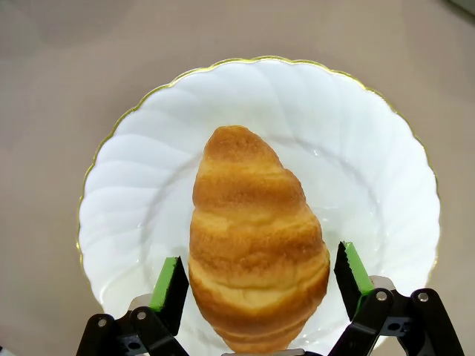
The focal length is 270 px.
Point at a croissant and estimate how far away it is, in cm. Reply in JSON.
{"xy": [255, 237], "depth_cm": 10.7}
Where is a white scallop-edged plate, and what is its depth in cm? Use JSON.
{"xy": [378, 156], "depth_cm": 12.8}
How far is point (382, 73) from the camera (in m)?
0.130
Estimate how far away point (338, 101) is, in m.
0.122
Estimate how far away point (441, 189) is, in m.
0.145
